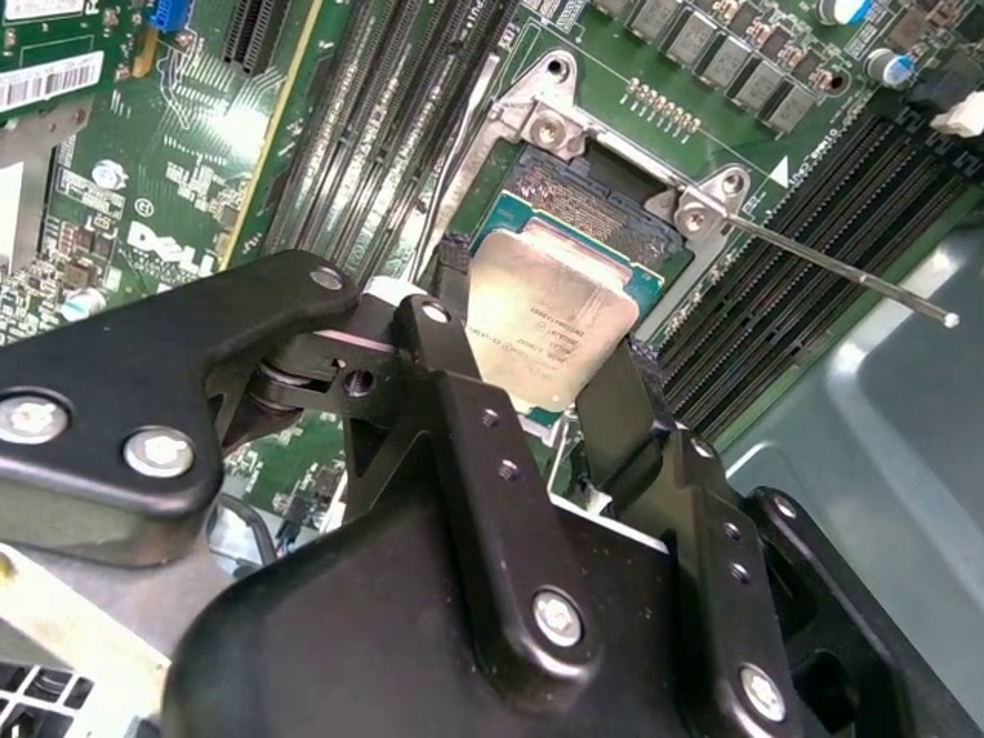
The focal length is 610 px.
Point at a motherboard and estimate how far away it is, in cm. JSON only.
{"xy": [140, 231], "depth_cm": 17.6}
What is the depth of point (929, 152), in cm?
15.4
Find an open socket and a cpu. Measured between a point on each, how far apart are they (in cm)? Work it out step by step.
Open socket: pixel (608, 191), depth ≈ 16.3 cm
Cpu: pixel (557, 308), depth ≈ 14.5 cm
Difference in the image plane ≈ 3.7 cm
Depth difference = 16.3 − 14.5 = 1.8 cm
Straight-line distance = √(difference in the image plane² + depth difference²) = √(3.7² + 1.8²) = 4.1 cm
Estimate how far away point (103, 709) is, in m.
0.218
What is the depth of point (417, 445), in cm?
8.8
